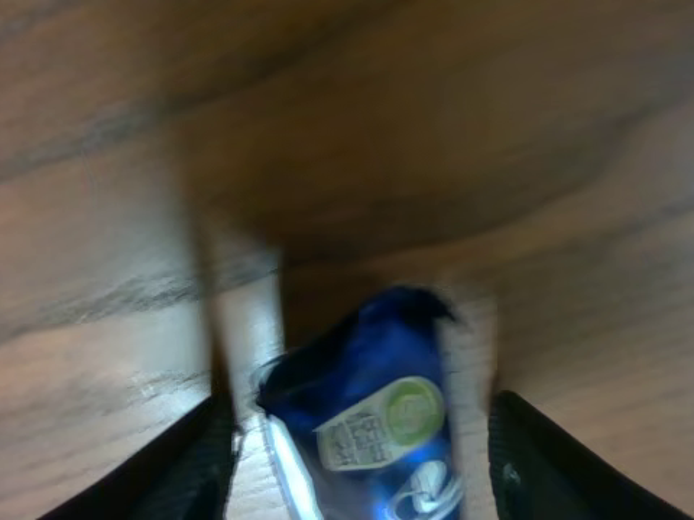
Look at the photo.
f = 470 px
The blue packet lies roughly 2.7cm from the fingertips.
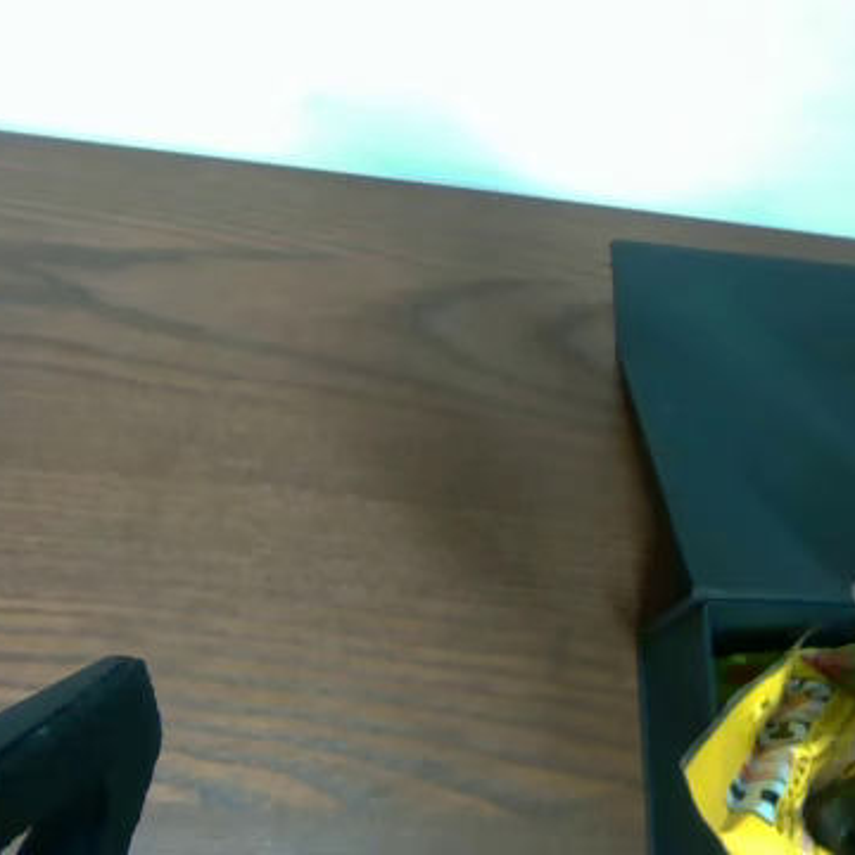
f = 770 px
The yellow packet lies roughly 24.4cm from the fingertips.
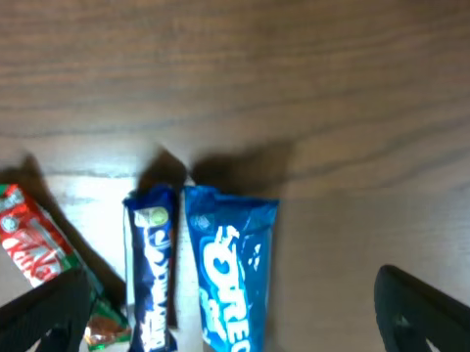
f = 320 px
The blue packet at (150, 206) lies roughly 10.4cm from the fingertips.
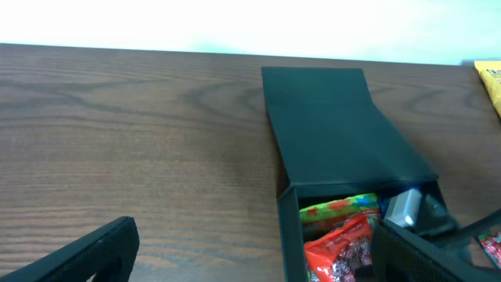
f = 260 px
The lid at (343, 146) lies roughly 30.1cm from the fingertips.
